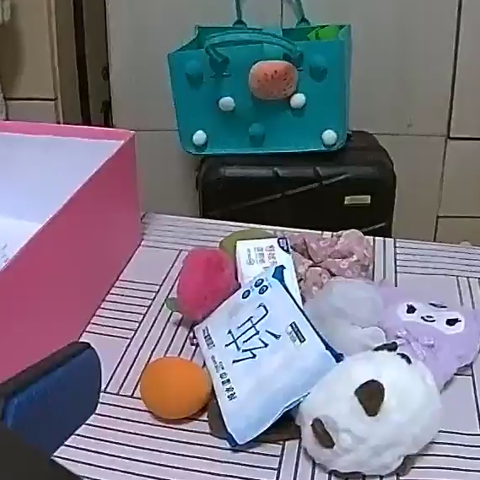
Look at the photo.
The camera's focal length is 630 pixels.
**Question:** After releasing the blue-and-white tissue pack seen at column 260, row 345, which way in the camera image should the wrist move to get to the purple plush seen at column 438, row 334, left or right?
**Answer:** right

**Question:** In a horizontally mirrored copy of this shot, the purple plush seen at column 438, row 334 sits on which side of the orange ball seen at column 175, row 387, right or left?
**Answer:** left

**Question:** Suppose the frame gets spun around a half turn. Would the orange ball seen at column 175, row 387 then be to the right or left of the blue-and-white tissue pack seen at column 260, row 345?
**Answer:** right

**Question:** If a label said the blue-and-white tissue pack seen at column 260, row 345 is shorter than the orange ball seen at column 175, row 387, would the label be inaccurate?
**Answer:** yes

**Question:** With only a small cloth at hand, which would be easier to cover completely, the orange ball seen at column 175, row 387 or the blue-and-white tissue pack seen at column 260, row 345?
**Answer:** the orange ball

